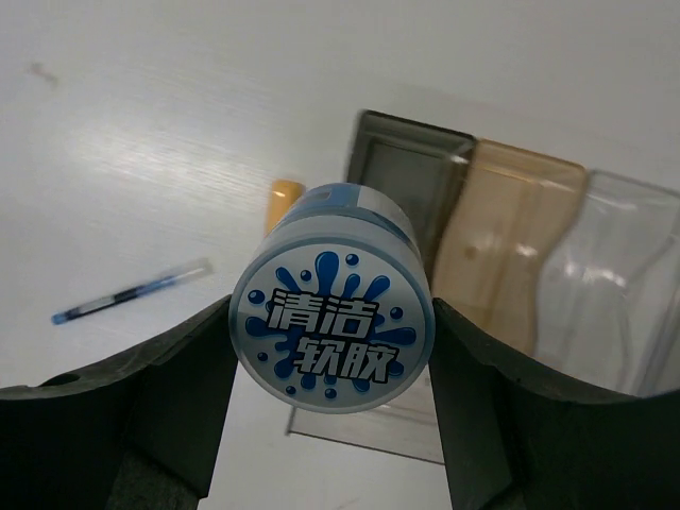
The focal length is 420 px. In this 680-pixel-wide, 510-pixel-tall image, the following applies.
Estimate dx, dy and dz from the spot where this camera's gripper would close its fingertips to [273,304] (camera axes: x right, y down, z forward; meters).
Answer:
(-0.016, -0.004, -0.027)

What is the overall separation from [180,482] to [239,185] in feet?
0.91

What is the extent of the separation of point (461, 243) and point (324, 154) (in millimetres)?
136

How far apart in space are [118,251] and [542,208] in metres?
0.36

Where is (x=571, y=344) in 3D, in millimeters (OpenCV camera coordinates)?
(195, 82, 364)

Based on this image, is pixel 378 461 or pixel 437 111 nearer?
pixel 437 111

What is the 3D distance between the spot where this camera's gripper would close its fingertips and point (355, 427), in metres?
0.26

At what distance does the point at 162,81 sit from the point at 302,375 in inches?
11.80

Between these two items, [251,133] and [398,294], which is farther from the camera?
[251,133]

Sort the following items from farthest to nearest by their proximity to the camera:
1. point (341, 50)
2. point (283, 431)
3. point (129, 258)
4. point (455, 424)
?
point (283, 431)
point (129, 258)
point (341, 50)
point (455, 424)

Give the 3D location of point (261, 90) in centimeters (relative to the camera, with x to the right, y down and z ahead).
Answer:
(-7.0, -12.9, 33.4)

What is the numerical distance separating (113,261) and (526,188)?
35.2 cm

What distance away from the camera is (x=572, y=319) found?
361mm

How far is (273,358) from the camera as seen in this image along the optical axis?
129 millimetres

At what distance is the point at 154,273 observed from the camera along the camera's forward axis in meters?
0.35

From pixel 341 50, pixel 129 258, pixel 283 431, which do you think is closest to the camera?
pixel 341 50

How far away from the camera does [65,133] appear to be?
1.106 ft

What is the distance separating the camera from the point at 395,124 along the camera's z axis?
0.29 metres

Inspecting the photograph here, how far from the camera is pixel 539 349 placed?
0.36 meters

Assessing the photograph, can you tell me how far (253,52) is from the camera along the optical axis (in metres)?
0.33

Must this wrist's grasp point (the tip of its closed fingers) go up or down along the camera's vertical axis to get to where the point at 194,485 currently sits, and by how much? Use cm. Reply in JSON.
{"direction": "down", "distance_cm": 3.9}

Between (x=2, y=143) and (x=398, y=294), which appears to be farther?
(x=2, y=143)

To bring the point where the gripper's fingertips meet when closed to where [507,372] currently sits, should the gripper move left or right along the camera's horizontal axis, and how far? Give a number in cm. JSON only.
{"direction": "right", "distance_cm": 3.7}

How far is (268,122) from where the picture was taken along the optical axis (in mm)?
337

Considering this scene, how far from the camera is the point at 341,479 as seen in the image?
0.38m

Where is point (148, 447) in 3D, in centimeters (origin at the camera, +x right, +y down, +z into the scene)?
(-3.8, 3.7, 7.9)

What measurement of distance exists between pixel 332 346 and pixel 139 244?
0.28 m
